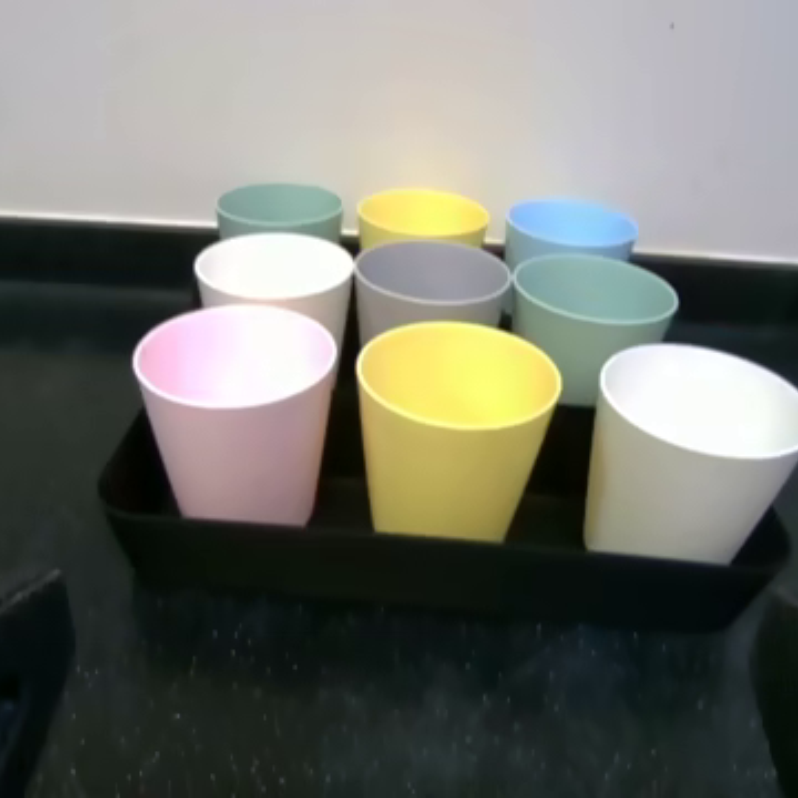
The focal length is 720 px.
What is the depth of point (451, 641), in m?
0.27
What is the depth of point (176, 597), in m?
0.28
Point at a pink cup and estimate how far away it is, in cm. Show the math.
Position in the image: (236, 411)
Opposite edges: (145, 406), (327, 419)
Apparent span = sqrt((327 - 145)**2 + (419 - 406)**2) = 182 px
Physical span ~ 6.7 cm
Depth = focal length * physical span / apparent span = 720 * 6.7 / 182 = 26.5 cm
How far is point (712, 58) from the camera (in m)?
0.42
